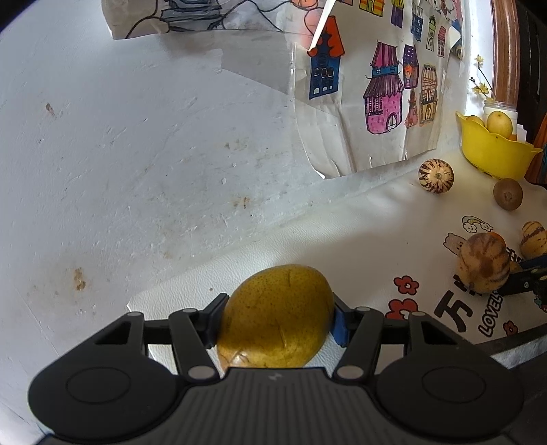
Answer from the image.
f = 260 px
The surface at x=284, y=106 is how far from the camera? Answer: The depth is 7.3 in.
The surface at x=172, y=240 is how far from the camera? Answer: The depth is 7.3 in.
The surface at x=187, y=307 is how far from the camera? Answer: The depth is 6.5 in.
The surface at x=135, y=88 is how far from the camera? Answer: The depth is 4.6 in.
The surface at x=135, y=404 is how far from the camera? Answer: The depth is 1.7 in.
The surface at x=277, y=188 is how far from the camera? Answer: The depth is 8.8 in.
